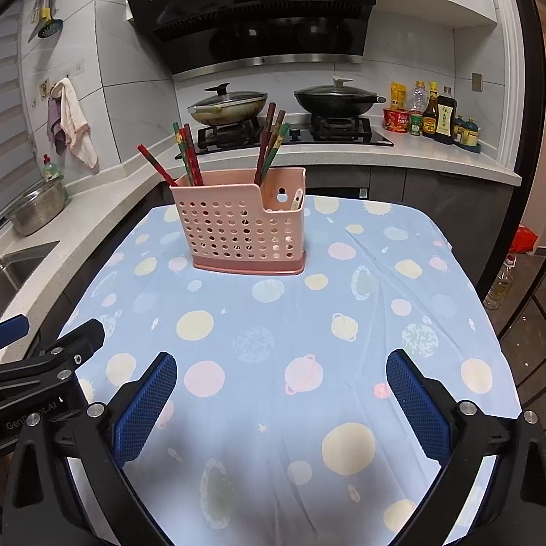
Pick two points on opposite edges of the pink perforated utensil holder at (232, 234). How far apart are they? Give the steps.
Real size ≈ 15.7 cm
Opposite edges: (238, 169), (238, 273)
Apparent size = 273 − 169 = 104 px
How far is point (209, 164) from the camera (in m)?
0.710
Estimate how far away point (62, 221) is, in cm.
55.0
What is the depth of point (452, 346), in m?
0.270
